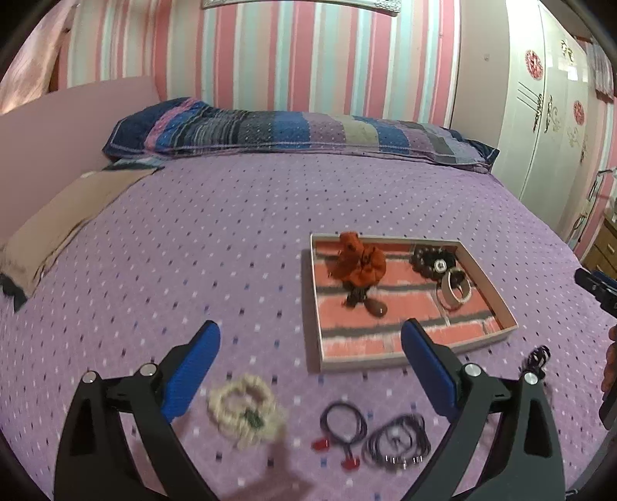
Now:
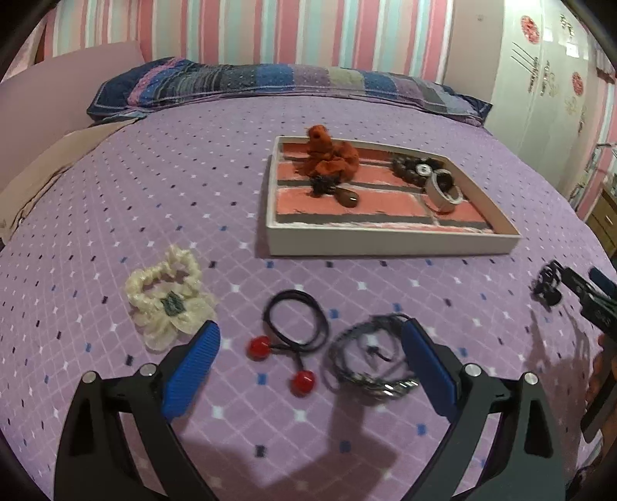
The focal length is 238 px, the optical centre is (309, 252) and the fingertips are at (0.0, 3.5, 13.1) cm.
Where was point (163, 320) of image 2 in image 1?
[249, 434]
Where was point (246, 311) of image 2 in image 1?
[309, 418]
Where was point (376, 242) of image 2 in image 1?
[402, 360]
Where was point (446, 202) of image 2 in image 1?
[457, 303]
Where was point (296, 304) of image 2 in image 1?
[344, 410]
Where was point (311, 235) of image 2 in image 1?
[354, 363]
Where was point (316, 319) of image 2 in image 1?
[358, 421]
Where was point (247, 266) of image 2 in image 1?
[304, 381]
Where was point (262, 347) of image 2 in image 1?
[325, 445]
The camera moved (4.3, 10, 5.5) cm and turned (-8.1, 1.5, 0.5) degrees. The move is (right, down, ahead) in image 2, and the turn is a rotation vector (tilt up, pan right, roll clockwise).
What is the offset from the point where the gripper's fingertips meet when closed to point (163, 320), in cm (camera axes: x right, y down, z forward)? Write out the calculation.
In image 1: (249, 434)
Lens distortion: too large to triangulate
Depth by eye ≈ 14.2 cm
Right of the camera ≈ -10.4 cm
Down from the camera ≈ 4.9 cm
From the fingertips = (right, down, depth) - fingertips = (-10.4, 4.9, 14.2) - (0.0, 3.5, 13.1) = (-10.4, 1.4, 1.1) cm
Would closing now pinch that exact spot? no
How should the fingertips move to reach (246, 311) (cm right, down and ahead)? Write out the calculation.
In image 1: (309, 418)
Lens distortion: too large to triangulate
Depth by eye ≈ 17.6 cm
Right of the camera ≈ -4.8 cm
Down from the camera ≈ 4.6 cm
From the fingertips = (right, down, depth) - fingertips = (-4.8, 4.6, 17.6) - (0.0, 3.5, 13.1) = (-4.8, 1.1, 4.5) cm
Would closing now pinch that exact spot? no
